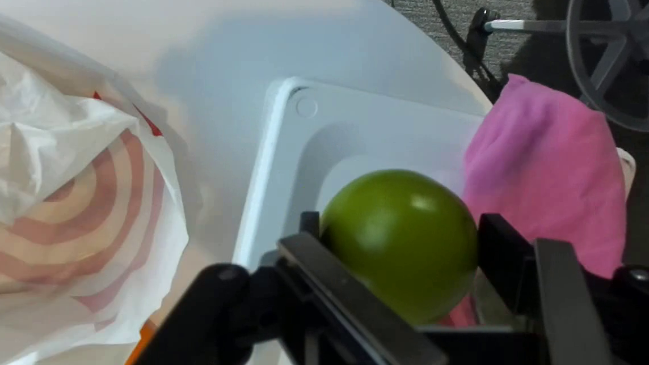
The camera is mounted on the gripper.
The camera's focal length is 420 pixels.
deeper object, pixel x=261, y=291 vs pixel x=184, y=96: Pixel x=184, y=96
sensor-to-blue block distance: Not in view
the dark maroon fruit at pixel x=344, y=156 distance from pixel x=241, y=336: Not in frame
